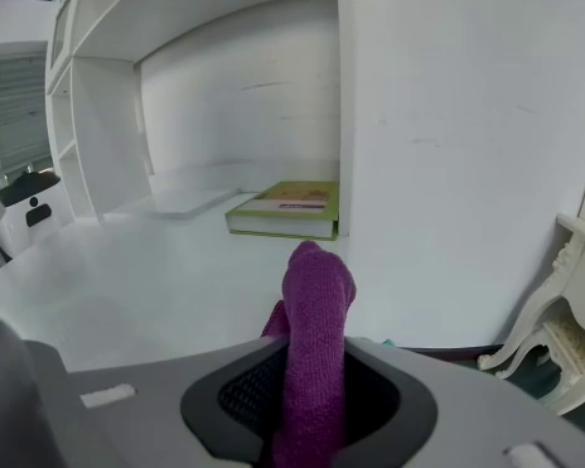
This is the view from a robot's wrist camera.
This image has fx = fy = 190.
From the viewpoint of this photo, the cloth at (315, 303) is 8.5 centimetres away.
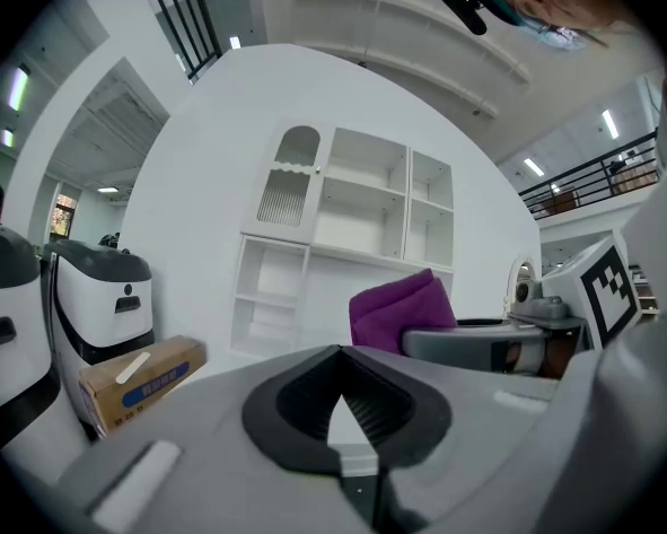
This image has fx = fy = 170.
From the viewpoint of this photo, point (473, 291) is 99.7 centimetres away.
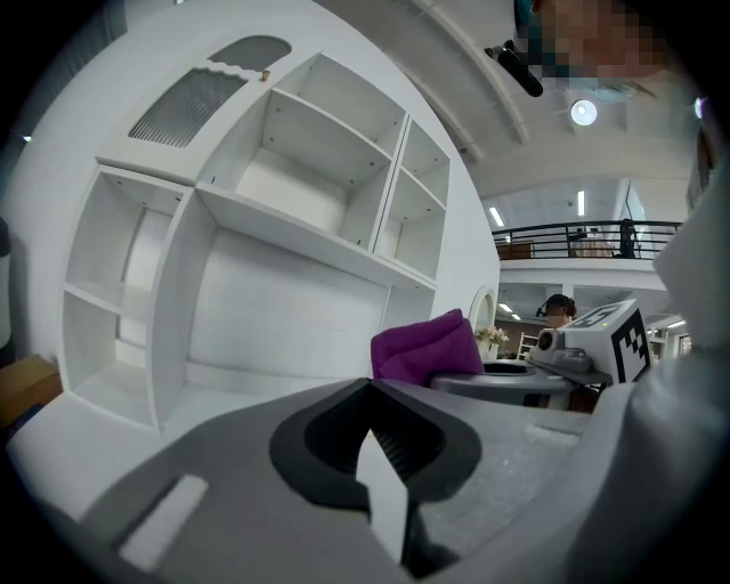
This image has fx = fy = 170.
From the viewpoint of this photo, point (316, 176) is 54.9 centimetres away.
